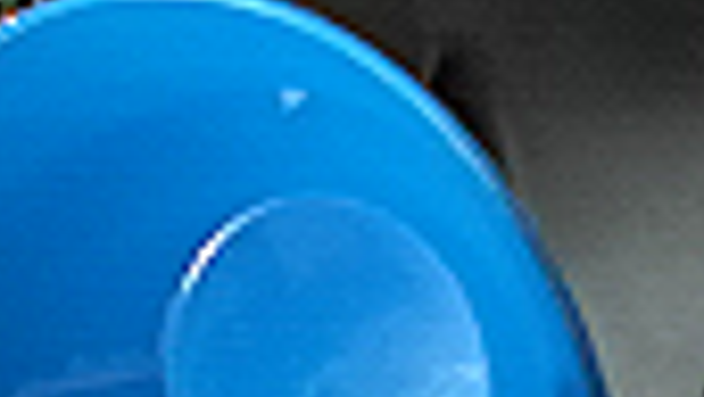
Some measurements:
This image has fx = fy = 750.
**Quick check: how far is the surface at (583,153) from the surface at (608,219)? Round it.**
0.04 meters

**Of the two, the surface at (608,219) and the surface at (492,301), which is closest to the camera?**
The surface at (492,301)

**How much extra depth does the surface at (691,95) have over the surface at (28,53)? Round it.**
0.20 meters

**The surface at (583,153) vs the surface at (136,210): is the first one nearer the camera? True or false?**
False

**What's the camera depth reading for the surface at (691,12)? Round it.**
0.36 meters

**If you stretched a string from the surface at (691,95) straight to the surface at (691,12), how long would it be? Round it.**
0.04 meters

